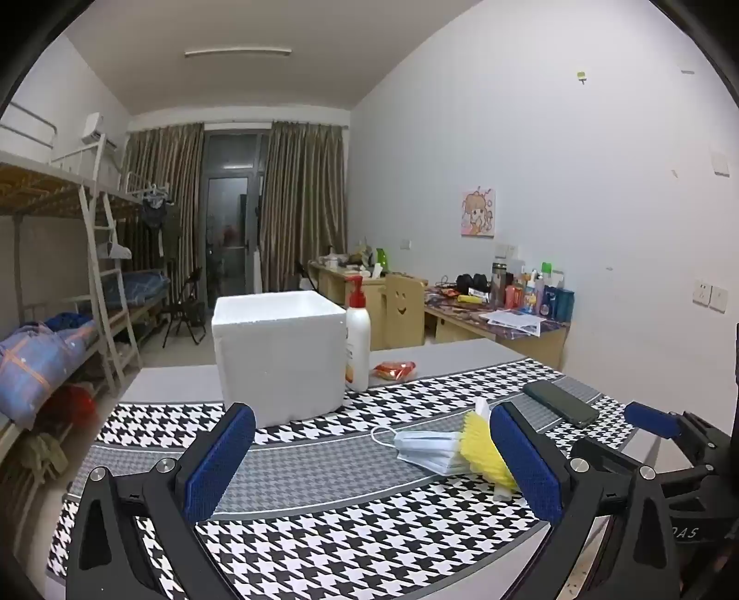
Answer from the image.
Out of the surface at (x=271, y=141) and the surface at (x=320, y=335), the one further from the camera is the surface at (x=271, y=141).
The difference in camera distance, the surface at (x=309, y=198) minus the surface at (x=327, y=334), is 3.21 m.
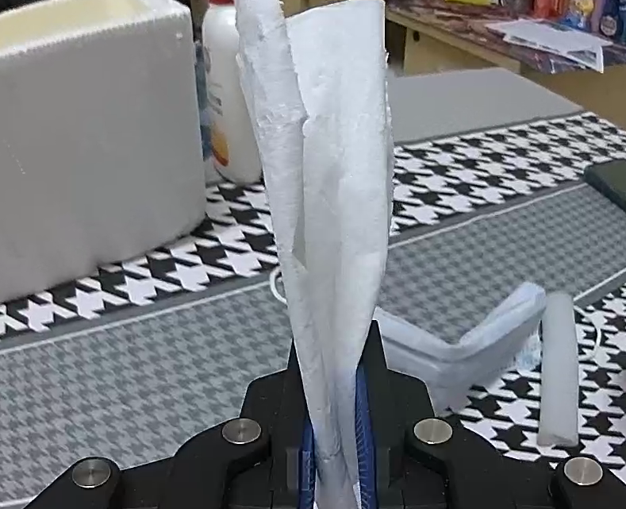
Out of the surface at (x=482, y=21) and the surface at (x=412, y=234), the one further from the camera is the surface at (x=482, y=21).
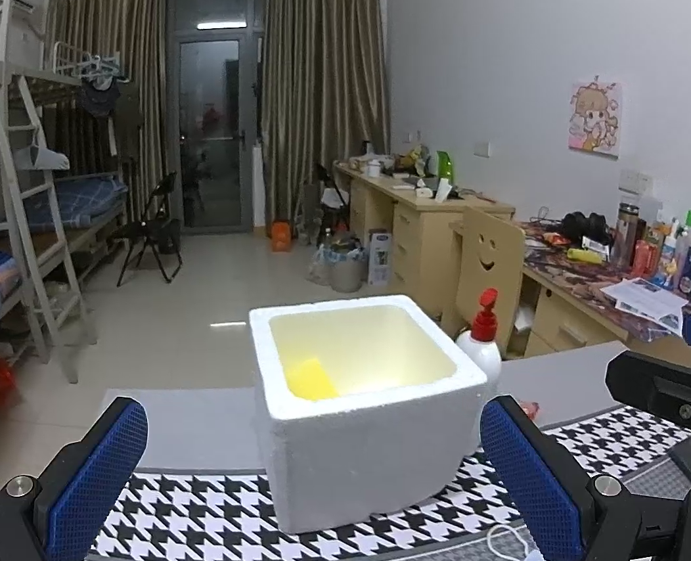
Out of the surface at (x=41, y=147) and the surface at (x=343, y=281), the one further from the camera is the surface at (x=343, y=281).
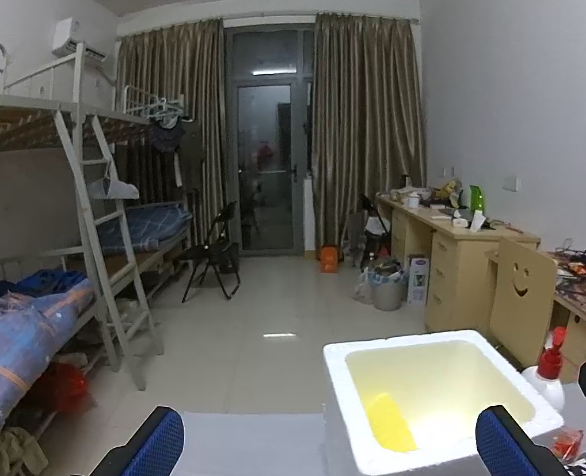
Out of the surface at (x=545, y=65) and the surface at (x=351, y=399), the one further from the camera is the surface at (x=545, y=65).
